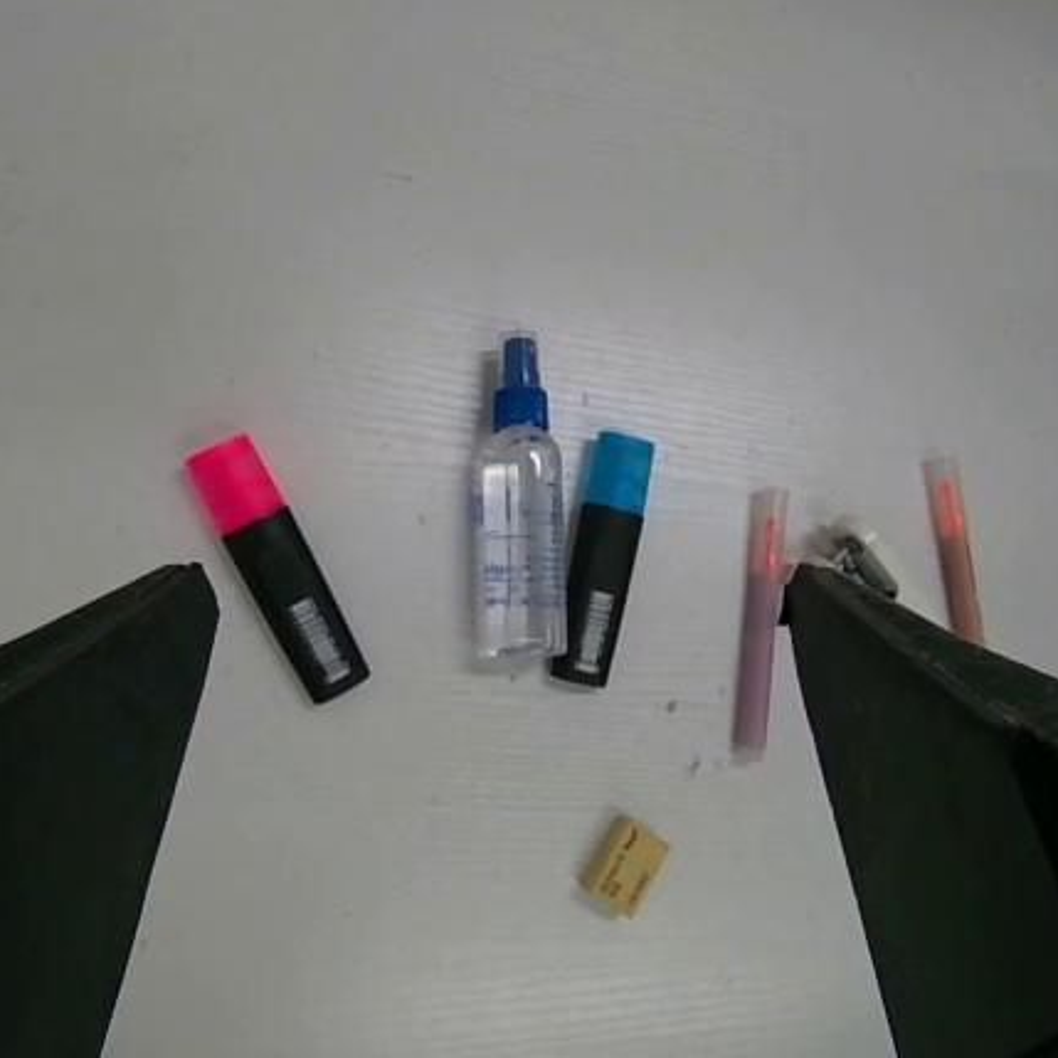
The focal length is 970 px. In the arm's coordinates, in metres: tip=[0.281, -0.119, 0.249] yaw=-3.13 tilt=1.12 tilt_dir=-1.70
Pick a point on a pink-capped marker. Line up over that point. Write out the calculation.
Pink-capped marker: pixel (274, 568)
Spot straight below the gripper: (352, 643)
Error right in the image ≈ -0.031 m
Error up in the image ≈ 0.027 m
Image right, in the arm's axes = (cos(yaw), sin(yaw)) = (cos(-3.13), sin(-3.13)) = (-1.000, -0.012)
Image up, in the arm's axes = (-sin(yaw), cos(yaw)) = (0.012, -1.000)
Move = error right × image right + error up × image up = -0.031 × (-1.000, -0.012) + 0.027 × (0.012, -1.000) = (0.031, -0.027) m
Goal = tip + move = (0.281, -0.119) + (0.031, -0.027) = (0.312, -0.146) m
Distance to move = √(0.031² + (-0.027)²) = 0.041 m
Lined up already (within 0.02 m)? 0.041 ≥ 0.02, so no
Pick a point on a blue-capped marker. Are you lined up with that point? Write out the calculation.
Blue-capped marker: pixel (600, 558)
Spot straight below the gripper: (352, 643)
Error right in the image ≈ 0.098 m
Error up in the image ≈ 0.035 m
Image right, in the arm's axes = (cos(yaw), sin(yaw)) = (cos(-3.13), sin(-3.13)) = (-1.000, -0.012)
Image up, in the arm's axes = (-sin(yaw), cos(yaw)) = (0.012, -1.000)
Move = error right × image right + error up × image up = 0.098 × (-1.000, -0.012) + 0.035 × (0.012, -1.000) = (-0.098, -0.036) m
Goal = tip + move = (0.281, -0.119) + (-0.098, -0.036) = (0.183, -0.155) m
Distance to move = √((-0.098)² + (-0.036)²) = 0.104 m
Lined up (within 0.02 m)? 0.104 ≥ 0.02, so no
